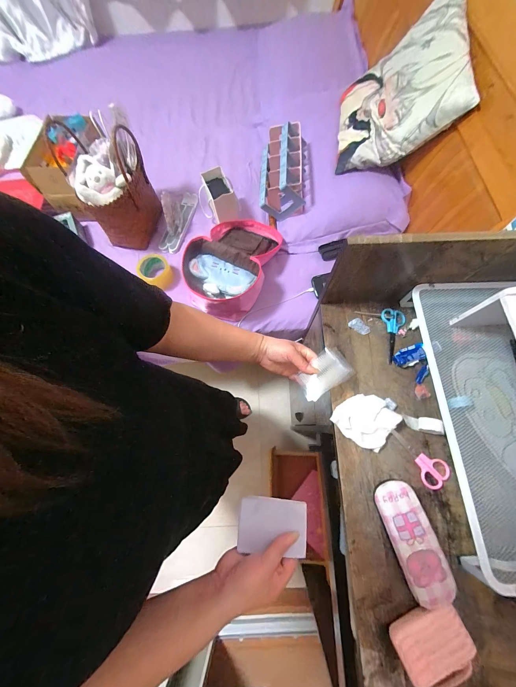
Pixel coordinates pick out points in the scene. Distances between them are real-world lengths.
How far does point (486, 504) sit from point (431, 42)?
1.001m

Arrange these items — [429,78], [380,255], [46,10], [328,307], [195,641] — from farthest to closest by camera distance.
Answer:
[46,10] → [429,78] → [328,307] → [380,255] → [195,641]

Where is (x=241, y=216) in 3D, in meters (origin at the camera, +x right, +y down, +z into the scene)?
(-0.063, -0.481, 0.915)

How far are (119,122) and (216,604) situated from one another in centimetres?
103.1

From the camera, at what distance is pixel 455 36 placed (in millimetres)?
547

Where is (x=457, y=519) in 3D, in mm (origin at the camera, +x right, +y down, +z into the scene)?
(326, 288, 397)

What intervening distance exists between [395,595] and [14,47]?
2.627 m

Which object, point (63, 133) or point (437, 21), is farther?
point (63, 133)

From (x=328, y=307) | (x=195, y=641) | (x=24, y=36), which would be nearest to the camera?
(x=195, y=641)

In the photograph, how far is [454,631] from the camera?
33.6 cm

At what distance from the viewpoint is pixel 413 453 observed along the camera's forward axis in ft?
1.402

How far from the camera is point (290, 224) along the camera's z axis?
0.884m

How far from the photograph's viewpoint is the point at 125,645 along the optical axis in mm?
256

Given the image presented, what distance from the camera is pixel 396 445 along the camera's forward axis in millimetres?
433

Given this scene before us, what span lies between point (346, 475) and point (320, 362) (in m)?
0.201

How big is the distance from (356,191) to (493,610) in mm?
1014

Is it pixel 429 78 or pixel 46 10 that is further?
pixel 46 10

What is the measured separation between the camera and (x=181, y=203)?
93.3 cm

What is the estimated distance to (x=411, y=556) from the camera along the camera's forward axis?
1.147ft

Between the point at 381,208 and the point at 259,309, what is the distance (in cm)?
51.3

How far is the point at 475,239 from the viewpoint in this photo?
0.353 metres

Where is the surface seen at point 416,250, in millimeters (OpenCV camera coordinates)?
(247, -144, 376)

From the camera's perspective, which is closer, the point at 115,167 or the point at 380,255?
the point at 380,255
